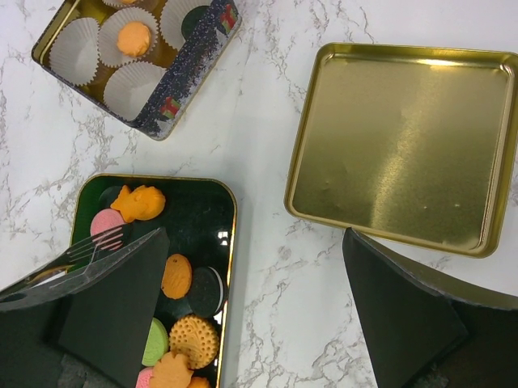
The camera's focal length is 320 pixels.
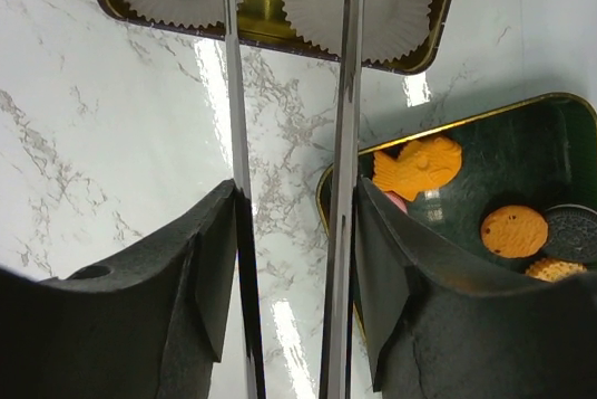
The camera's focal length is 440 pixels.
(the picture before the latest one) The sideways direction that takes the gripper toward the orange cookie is left.
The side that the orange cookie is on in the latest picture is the right.
